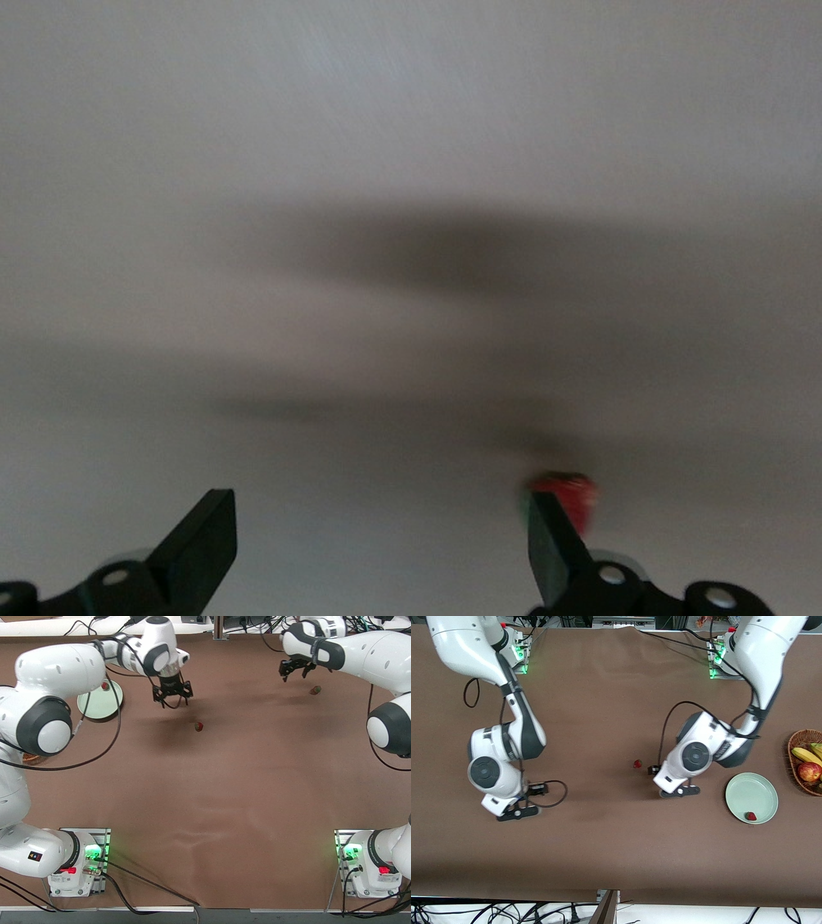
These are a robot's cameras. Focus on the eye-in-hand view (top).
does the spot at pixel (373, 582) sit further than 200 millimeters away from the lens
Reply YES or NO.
YES

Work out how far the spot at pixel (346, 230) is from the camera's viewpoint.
209 millimeters

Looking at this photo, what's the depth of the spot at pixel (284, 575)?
267 millimeters

